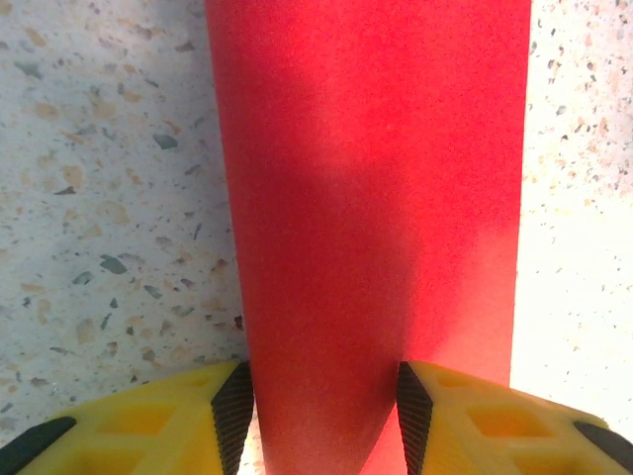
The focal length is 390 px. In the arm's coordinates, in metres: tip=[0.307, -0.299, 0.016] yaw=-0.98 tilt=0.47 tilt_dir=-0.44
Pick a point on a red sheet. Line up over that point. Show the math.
Red sheet: pixel (372, 113)
Spot straight below the gripper: (321, 378)
Error right in the image ≈ 0.009 m
Error up in the image ≈ 0.062 m
Image right, in the arm's axes = (cos(yaw), sin(yaw)) = (cos(-0.98), sin(-0.98)) = (0.557, -0.830)
Image up, in the arm's axes = (-sin(yaw), cos(yaw)) = (0.830, 0.557)
Move = error right * image right + error up * image up = 0.009 * (0.557, -0.830) + 0.062 * (0.830, 0.557) = (0.056, 0.027) m
New position = tip + move = (0.307, -0.299) + (0.056, 0.027) = (0.363, -0.272) m
Distance to move = sqrt(0.056^2 + 0.027^2) = 0.062 m
Lined up before the move (within 0.02 m)? 0.062 >= 0.02, so no
